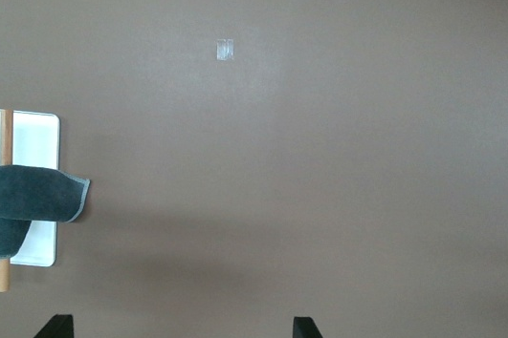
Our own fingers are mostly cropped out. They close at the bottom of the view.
- I need to point straight at the cloth at (0, 203). How much left/right, how much up/down, in centimetres?
- Roughly 24.5 centimetres left and 1.2 centimetres up.
- Along the line the hand is pointing, how far ahead of the fingertips does the cloth at (0, 203) lie, in centimetres?
- 28.8 centimetres or so.
